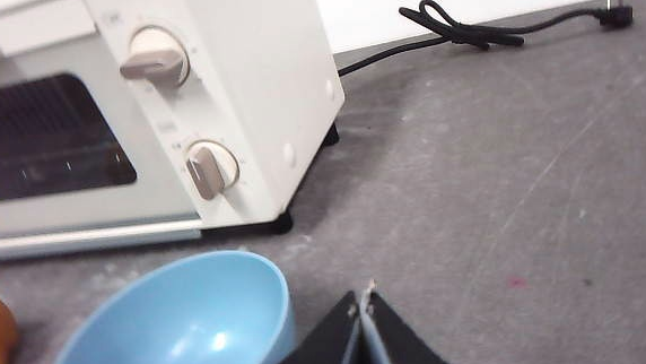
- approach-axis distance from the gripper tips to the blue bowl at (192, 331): 0.144 m.
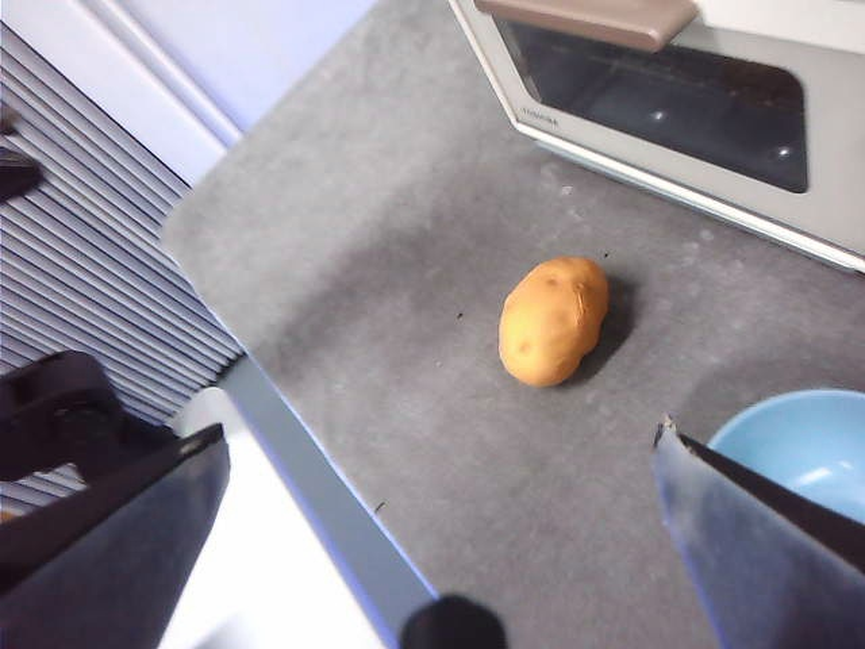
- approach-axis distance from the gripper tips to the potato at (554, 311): 0.246 m.
